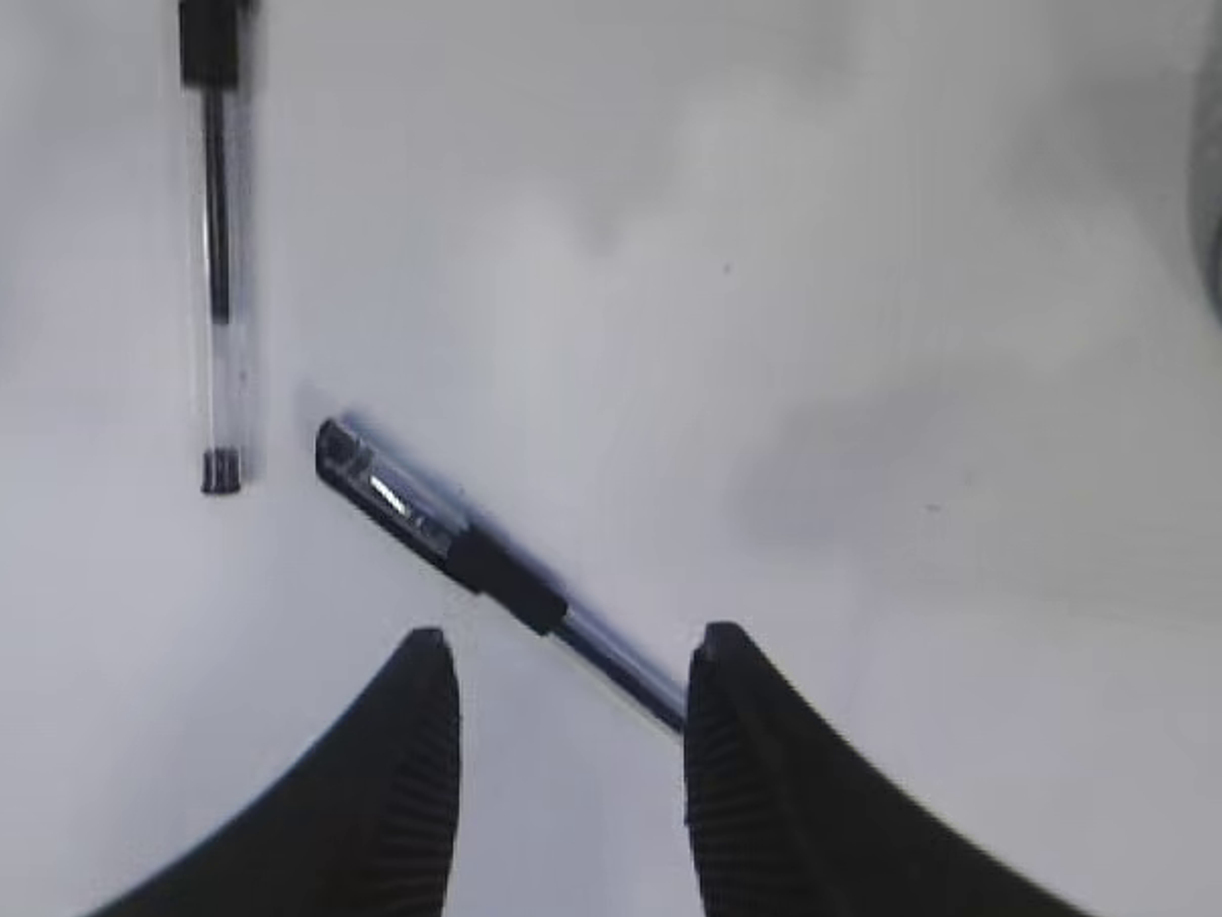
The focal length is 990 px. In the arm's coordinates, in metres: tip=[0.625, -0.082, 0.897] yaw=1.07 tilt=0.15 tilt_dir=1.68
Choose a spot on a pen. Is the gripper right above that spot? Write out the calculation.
Pen: at (401, 501)
Where the gripper would land: (502, 406)
Error right in the picture ≈ -0.023 m
Error up in the picture ≈ -0.018 m
Picture right, in the arm's axes = (cos(yaw), sin(yaw)) = (cos(1.07), sin(1.07)) = (0.480, 0.877)
Picture up, in the arm's axes = (-sin(yaw), cos(yaw)) = (-0.877, 0.480)
Move = error right × picture right + error up × picture up = -0.023 × (0.480, 0.877) + (-0.018) × (-0.877, 0.480) = (0.005, -0.029) m
Target = tip + move = (0.625, -0.082) + (0.005, -0.029) = (0.630, -0.111) m
Length of the move = √(0.005² + (-0.029)²) = 0.029 m
Lined up (within 0.02 m)? 0.029 ≥ 0.02, so no
